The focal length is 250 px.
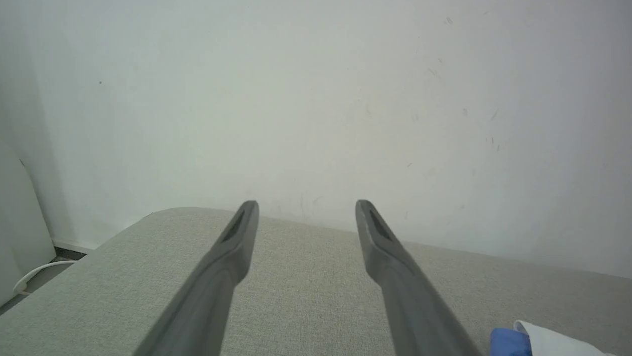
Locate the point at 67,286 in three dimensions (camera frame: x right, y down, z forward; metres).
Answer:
(-0.301, 0.132, 0.285)

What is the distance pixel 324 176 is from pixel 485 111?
13.34 inches

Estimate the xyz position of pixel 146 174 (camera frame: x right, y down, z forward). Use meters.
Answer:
(-0.413, -0.008, 0.593)

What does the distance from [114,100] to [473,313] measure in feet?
2.504

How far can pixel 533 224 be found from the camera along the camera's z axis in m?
0.550

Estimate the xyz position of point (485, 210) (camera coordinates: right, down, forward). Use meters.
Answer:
(0.376, 0.071, 0.540)

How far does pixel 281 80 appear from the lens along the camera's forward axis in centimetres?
46.6

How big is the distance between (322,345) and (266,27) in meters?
0.484

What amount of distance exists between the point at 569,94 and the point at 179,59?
2.468 ft

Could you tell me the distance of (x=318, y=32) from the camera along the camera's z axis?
1.403 feet

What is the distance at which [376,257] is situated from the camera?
7.5 centimetres

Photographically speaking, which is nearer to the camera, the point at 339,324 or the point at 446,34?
the point at 339,324

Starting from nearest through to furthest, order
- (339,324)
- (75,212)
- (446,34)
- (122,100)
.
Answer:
(339,324) → (446,34) → (122,100) → (75,212)

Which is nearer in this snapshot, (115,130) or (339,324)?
(339,324)

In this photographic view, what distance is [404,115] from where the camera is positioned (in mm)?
471

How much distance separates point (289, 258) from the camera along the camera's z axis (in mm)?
378

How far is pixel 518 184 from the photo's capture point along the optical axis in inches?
20.17

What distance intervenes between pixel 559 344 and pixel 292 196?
45.7 cm

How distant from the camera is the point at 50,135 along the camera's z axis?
0.573m

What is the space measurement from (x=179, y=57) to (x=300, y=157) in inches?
12.32

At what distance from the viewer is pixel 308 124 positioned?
19.44 inches

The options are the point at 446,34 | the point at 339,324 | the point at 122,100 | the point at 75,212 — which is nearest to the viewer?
the point at 339,324

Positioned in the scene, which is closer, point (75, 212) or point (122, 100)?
point (122, 100)
